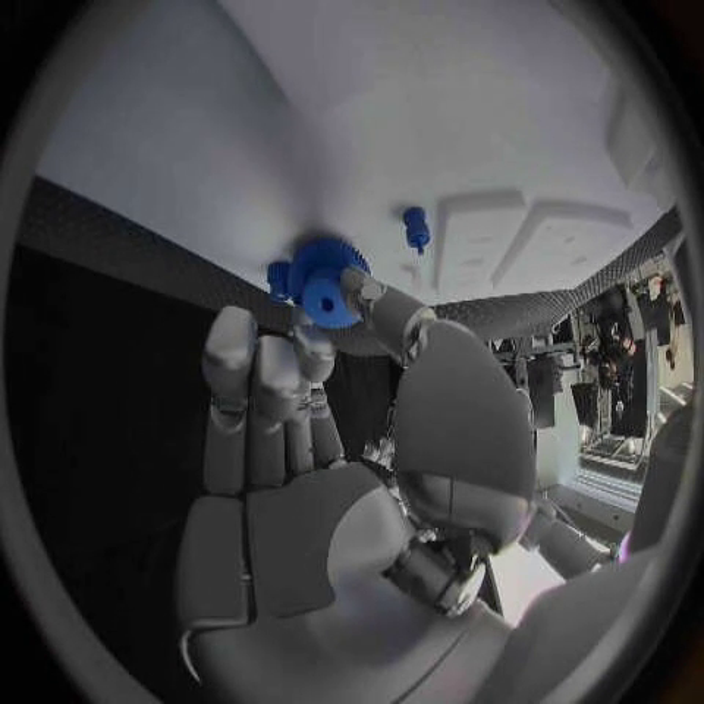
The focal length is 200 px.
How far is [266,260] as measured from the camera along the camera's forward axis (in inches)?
5.43

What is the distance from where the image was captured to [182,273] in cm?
13.5

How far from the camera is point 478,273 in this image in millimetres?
152

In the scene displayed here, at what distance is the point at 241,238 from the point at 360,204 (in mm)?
78

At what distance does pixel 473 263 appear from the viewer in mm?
135

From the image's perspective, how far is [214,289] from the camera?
17.3 cm

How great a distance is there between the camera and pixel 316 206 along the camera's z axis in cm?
9.6

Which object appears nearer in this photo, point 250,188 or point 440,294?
point 250,188

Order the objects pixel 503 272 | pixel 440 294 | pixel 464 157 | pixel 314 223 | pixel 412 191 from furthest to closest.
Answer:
pixel 440 294, pixel 503 272, pixel 314 223, pixel 412 191, pixel 464 157

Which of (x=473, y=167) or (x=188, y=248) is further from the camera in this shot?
(x=188, y=248)

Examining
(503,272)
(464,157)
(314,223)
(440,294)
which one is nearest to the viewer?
(464,157)

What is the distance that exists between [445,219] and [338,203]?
6.2cm

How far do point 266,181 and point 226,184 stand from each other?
20 millimetres

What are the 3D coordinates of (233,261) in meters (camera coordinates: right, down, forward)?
(-0.087, -0.056, 0.133)

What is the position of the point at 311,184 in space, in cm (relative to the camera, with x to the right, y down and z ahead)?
(-1.7, -6.6, 8.2)

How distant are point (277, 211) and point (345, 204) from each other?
0.04 meters

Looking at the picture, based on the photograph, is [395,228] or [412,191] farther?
[395,228]

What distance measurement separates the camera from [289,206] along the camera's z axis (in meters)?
0.09

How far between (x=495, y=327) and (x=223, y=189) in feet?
1.69

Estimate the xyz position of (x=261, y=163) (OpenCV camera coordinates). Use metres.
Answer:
(-0.037, -0.066, 0.067)

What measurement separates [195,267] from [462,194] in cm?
19.7

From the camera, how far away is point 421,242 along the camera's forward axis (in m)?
0.10

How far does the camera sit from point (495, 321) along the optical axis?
338 millimetres
